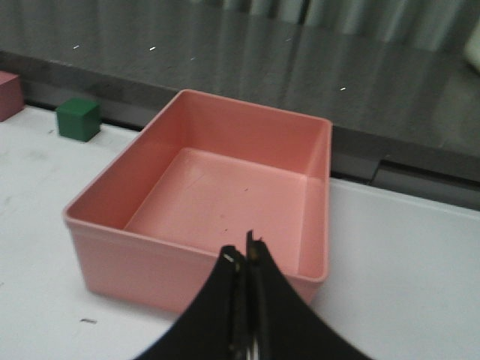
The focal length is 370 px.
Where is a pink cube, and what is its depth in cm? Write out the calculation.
Pixel: (10, 90)
Edge pixels: (11, 115), (12, 73)
Size in the image = sqrt((12 - 11)**2 + (115 - 73)**2) = 42 px
Actual size ~ 7.0 cm
Distance = focal length * actual size / size in the image = 370 * 7.0 / 42 = 61.7 cm
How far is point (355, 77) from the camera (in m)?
0.762
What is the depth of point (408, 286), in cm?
44.5
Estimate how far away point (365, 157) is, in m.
0.587
